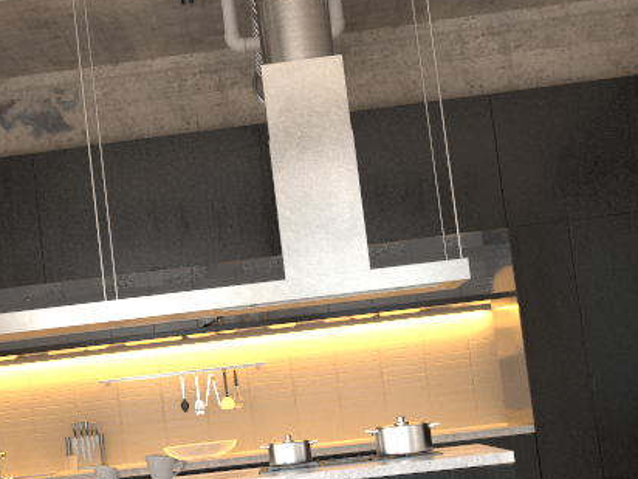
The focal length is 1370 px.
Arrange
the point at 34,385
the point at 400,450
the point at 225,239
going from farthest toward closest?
the point at 34,385
the point at 225,239
the point at 400,450

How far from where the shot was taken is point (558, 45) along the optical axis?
9.92m

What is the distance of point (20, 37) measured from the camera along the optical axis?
8.84 meters

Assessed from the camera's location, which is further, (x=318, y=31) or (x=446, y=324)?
(x=446, y=324)

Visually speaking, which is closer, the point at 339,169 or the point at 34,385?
the point at 339,169

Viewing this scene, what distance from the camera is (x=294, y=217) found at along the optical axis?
20.4 ft

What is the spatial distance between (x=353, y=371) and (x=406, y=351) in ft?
1.27

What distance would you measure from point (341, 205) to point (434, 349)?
3603 millimetres

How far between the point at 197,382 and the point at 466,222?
2.21 meters

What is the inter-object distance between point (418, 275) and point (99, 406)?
4.05 metres

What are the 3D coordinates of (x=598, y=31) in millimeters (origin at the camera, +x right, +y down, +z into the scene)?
(1923, -1438, 9941)

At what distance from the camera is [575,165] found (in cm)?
878

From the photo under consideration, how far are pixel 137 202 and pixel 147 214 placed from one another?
0.35ft

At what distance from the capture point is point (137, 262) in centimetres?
863

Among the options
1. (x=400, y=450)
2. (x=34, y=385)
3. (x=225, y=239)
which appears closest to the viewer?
(x=400, y=450)

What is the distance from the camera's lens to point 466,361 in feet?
31.6

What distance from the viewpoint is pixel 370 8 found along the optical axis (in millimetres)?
9360

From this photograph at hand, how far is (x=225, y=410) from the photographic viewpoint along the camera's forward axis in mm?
9537

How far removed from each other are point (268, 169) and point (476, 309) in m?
1.92

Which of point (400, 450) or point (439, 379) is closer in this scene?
point (400, 450)

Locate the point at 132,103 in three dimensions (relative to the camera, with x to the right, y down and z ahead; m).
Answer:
(-1.33, -0.98, 9.79)

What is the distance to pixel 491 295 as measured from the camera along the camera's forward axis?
928 cm

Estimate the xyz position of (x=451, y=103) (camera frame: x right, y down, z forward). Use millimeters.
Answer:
(816, -849, 8805)
